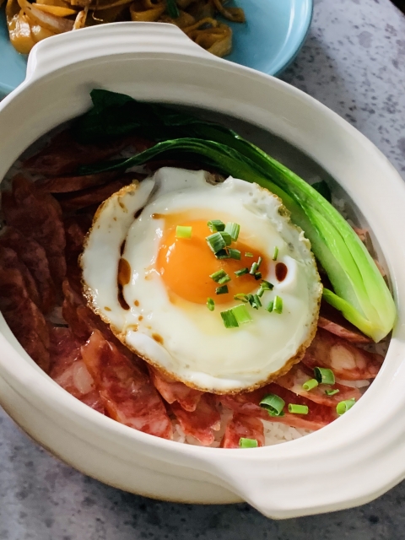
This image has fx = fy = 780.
[request] What does the bok choy located at (263,171) measure lengthwise (centimeters)?
[reply] 15.7 cm
[request] Estimate the actual length of the pot side handle located at (110,45). Report lengths in centimeters.
[reply] 7.4 cm
[request] Planning a pinch grasp on the egg yolk located at (202,264): how wide is it (centimeters)?
[reply] 4.2 cm
[request] Work out how far the egg yolk located at (202,264) is from the camera's viewpoint. Report lengths in centimeters.
[reply] 30.9 cm
[request] Report the depth value at the bok choy located at (263,171). Report lengths in centimeters.
[reply] 33.4 cm
[request] how wide is the fried egg located at (183,285), more than 5 cm?
[reply] yes
